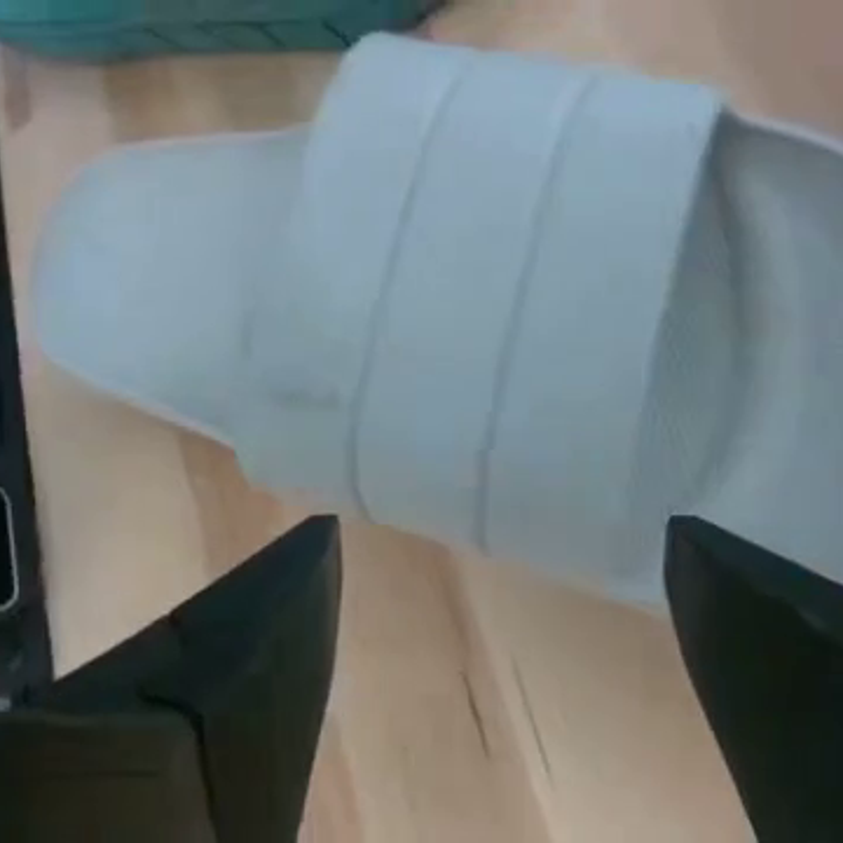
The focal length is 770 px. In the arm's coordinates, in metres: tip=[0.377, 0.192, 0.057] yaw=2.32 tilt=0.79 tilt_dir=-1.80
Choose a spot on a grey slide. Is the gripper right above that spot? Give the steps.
Grey slide: pixel (549, 352)
Going straight down, the gripper lands at: (583, 560)
Gap right in the picture ≈ 0.000 m
Gap up in the picture ≈ 0.033 m
Picture right, in the arm's axes = (cos(yaw), sin(yaw)) = (cos(2.32), sin(2.32)) = (-0.681, 0.732)
Picture up, in the arm's axes = (-sin(yaw), cos(yaw)) = (-0.732, -0.681)
Move = gap right * picture right + gap up * picture up = 0.000 * (-0.681, 0.732) + 0.033 * (-0.732, -0.681) = (-0.024, -0.022) m
Goal = tip + move = (0.377, 0.192) + (-0.024, -0.022) = (0.353, 0.170) m
Distance to move = sqrt((-0.024)^2 + (-0.022)^2) = 0.033 m
Lined up (within 0.02 m)? 0.033 >= 0.02, so no
